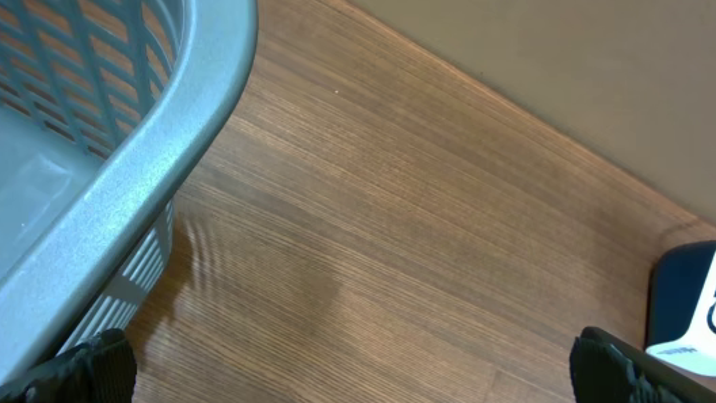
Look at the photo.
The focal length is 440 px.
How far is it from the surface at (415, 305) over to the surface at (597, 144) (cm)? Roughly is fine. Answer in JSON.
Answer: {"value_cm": 30}
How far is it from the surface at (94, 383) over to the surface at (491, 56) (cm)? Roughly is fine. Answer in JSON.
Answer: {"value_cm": 47}
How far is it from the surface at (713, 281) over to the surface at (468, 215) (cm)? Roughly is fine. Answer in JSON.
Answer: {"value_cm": 23}
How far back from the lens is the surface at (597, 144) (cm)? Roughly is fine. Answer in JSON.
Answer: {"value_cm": 51}
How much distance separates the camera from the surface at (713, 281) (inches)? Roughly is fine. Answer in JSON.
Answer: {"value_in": 16}
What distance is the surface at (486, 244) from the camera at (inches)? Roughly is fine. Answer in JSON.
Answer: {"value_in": 17}
